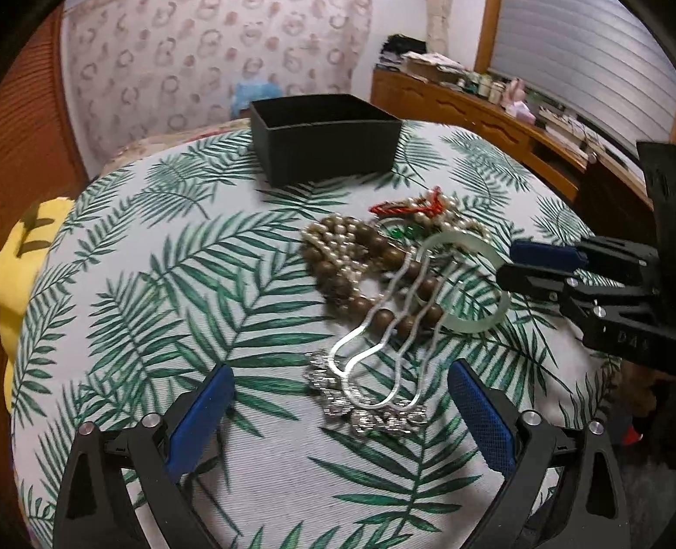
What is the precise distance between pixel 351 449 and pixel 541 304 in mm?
173

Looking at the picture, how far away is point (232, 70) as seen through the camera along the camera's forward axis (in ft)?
4.67

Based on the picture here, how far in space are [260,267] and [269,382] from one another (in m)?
0.07

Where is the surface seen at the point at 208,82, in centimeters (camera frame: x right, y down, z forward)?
(-94.0, -141.6, 140.5)

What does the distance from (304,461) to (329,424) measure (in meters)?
0.02

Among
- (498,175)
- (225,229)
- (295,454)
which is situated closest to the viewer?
(295,454)

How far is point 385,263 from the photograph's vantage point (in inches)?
6.08

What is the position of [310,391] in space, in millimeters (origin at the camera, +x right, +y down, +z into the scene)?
(-13, 55, 117)

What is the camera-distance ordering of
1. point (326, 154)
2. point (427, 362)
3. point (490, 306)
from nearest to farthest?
point (427, 362)
point (490, 306)
point (326, 154)

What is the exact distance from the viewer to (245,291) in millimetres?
151

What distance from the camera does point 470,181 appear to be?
10.65 inches

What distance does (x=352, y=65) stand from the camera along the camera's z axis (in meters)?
1.70

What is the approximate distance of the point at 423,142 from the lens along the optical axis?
336mm

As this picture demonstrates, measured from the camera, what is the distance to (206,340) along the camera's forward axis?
0.13 meters

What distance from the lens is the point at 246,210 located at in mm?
202

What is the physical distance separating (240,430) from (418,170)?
284 mm

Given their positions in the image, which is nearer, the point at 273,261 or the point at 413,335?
the point at 413,335

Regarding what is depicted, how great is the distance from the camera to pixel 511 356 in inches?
5.23

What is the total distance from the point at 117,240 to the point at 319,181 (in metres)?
0.20

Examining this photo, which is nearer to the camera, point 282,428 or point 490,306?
point 282,428

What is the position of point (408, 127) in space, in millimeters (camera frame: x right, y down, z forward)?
(110, -235, 370)

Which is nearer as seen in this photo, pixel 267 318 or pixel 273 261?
pixel 267 318

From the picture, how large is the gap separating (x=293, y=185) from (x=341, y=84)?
2.16 meters
